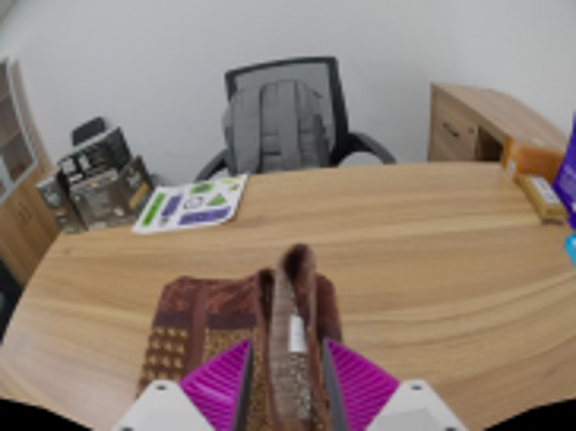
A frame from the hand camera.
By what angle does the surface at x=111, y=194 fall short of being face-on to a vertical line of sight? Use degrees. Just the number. 85
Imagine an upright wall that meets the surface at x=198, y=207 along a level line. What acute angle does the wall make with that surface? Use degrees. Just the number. 89
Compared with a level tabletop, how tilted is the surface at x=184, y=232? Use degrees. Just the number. 0
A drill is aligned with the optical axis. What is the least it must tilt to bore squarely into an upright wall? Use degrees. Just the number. 38
